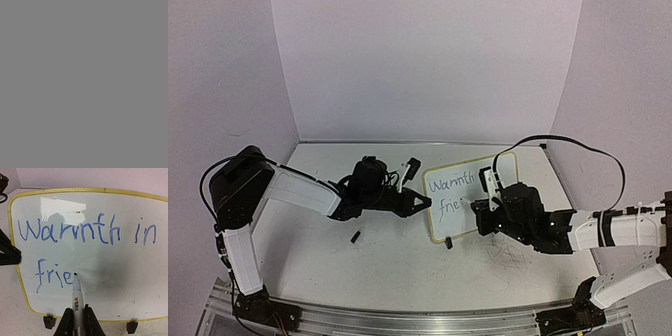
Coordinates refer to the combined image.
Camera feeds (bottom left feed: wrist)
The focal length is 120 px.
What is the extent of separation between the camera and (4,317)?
0.210 m

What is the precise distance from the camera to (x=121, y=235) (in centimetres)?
13.8

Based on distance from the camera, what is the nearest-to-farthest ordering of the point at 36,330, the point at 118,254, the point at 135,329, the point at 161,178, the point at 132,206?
1. the point at 132,206
2. the point at 118,254
3. the point at 135,329
4. the point at 36,330
5. the point at 161,178

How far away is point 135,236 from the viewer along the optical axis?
0.137 metres

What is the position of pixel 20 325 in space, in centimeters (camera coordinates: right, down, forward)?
(-13.8, 16.0, 20.5)

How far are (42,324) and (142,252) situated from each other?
229 millimetres

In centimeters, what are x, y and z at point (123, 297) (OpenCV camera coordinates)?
(6.2, 7.0, 17.0)

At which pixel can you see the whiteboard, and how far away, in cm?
[108,259], 15.0 cm

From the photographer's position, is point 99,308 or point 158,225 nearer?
point 158,225

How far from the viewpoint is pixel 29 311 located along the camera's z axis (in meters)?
0.226

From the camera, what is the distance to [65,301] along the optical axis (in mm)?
182

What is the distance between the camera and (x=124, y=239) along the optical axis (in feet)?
0.457

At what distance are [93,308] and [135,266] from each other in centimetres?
9.4

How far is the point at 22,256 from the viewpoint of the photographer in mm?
160

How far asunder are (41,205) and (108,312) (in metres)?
0.191

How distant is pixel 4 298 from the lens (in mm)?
239

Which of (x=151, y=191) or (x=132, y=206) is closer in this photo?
(x=132, y=206)

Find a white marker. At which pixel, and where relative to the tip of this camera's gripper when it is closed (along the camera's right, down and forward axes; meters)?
(77,299), offset (-0.003, -0.009, 0.010)

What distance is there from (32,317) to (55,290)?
11.3 centimetres
